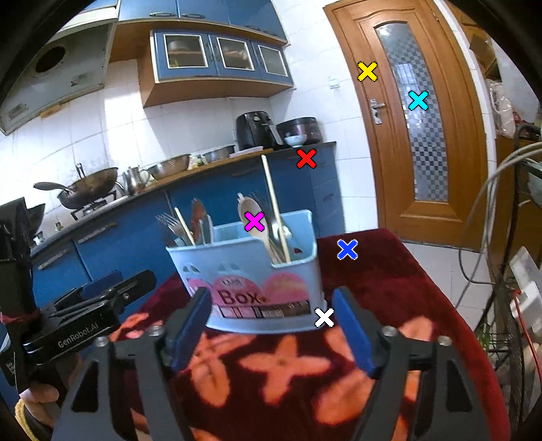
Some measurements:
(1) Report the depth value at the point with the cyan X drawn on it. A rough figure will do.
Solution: ~86 centimetres
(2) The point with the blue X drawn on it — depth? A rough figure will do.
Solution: ~42 centimetres
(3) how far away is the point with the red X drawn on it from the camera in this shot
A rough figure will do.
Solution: ~122 centimetres
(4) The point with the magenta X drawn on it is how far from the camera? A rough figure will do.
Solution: ~25 centimetres
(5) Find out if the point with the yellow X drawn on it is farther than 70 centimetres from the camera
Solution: Yes
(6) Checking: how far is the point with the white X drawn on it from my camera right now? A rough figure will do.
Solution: ~26 centimetres
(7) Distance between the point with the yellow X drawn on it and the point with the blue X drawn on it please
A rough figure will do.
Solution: ~136 centimetres
